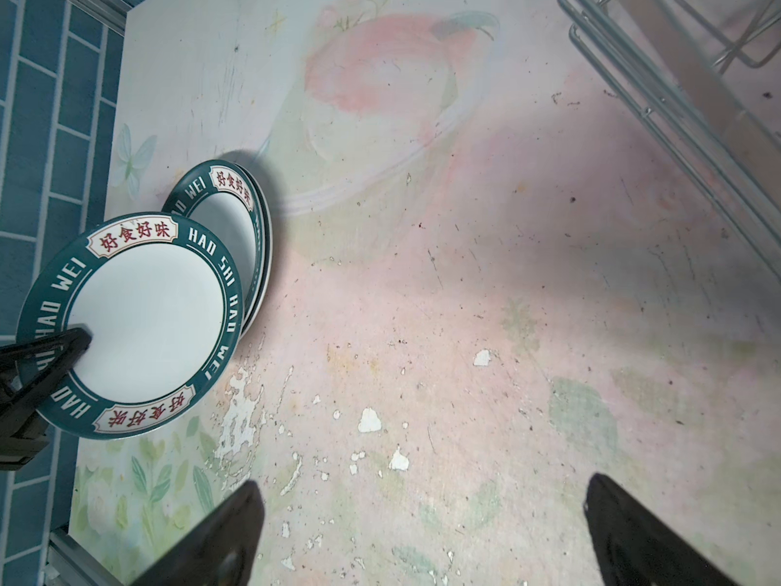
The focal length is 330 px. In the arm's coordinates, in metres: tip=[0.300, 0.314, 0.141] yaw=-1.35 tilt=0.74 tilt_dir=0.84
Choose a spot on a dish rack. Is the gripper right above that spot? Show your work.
Dish rack: pixel (671, 88)
Going straight down, the gripper lands at: (512, 415)
Error right in the picture ≈ 0.094 m
Error up in the picture ≈ 0.172 m
Picture right, in the arm's axes = (cos(yaw), sin(yaw)) = (cos(-1.35), sin(-1.35)) = (0.219, -0.976)
Picture up, in the arm's axes = (-sin(yaw), cos(yaw)) = (0.976, 0.219)
Move = error right × picture right + error up × picture up = 0.094 × (0.219, -0.976) + 0.172 × (0.976, 0.219) = (0.188, -0.054) m
New position = tip + move = (0.300, 0.314) + (0.188, -0.054) = (0.488, 0.260) m
Distance to move = √(0.188² + (-0.054)²) = 0.196 m
Lined up (within 0.02 m)? 0.196 ≥ 0.02, so no
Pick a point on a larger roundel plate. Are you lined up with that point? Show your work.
Larger roundel plate: pixel (144, 282)
Going straight down, the gripper lands at: (512, 415)
Error right in the picture ≈ -0.300 m
Error up in the picture ≈ 0.095 m
Picture right, in the arm's axes = (cos(yaw), sin(yaw)) = (cos(-1.35), sin(-1.35)) = (0.219, -0.976)
Picture up, in the arm's axes = (-sin(yaw), cos(yaw)) = (0.976, 0.219)
Move = error right × picture right + error up × picture up = -0.300 × (0.219, -0.976) + 0.095 × (0.976, 0.219) = (0.027, 0.314) m
New position = tip + move = (0.300, 0.314) + (0.027, 0.314) = (0.327, 0.628) m
Distance to move = √(0.027² + 0.314²) = 0.315 m
Lined up (within 0.02 m)? 0.315 ≥ 0.02, so no
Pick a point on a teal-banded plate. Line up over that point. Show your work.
Teal-banded plate: pixel (213, 196)
Going straight down, the gripper lands at: (512, 415)
Error right in the picture ≈ -0.291 m
Error up in the picture ≈ 0.185 m
Picture right, in the arm's axes = (cos(yaw), sin(yaw)) = (cos(-1.35), sin(-1.35)) = (0.219, -0.976)
Picture up, in the arm's axes = (-sin(yaw), cos(yaw)) = (0.976, 0.219)
Move = error right × picture right + error up × picture up = -0.291 × (0.219, -0.976) + 0.185 × (0.976, 0.219) = (0.117, 0.325) m
New position = tip + move = (0.300, 0.314) + (0.117, 0.325) = (0.417, 0.639) m
Distance to move = √(0.117² + 0.325²) = 0.345 m
Already lined up (within 0.02 m)? 0.345 ≥ 0.02, so no
